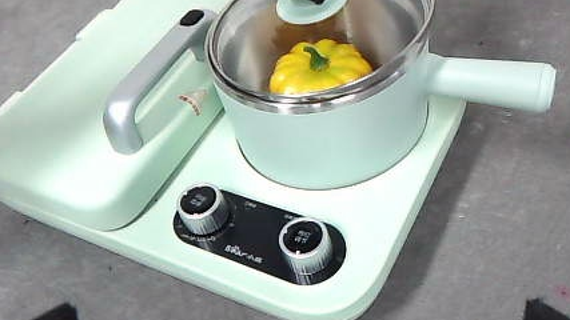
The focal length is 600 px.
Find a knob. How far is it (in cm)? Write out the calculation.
Location: (203, 210)
Edge pixels: (182, 219), (225, 198)
Apparent span = sqrt((225 - 182)^2 + (219 - 198)^2) = 48 px
Physical span ≈ 3.3 cm
Depth = focal length * physical span / apparent span = 600 * 3.3 / 48 = 41.2 cm
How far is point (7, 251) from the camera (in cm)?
53.2
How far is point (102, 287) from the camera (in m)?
0.488
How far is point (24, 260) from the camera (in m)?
0.522
